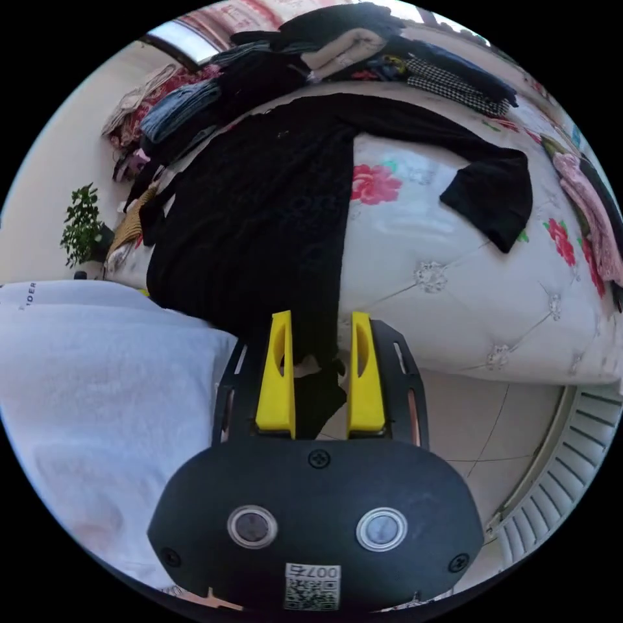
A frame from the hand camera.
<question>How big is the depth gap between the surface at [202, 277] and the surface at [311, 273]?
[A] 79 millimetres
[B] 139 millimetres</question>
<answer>A</answer>
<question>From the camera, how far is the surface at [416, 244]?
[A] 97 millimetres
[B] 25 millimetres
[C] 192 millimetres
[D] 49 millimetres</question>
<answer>C</answer>
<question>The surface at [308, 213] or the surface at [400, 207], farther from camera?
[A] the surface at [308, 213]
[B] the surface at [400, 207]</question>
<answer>A</answer>
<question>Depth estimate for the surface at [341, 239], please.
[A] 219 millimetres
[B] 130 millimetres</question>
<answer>A</answer>
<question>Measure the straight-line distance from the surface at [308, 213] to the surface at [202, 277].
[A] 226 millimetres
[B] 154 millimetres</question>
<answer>A</answer>
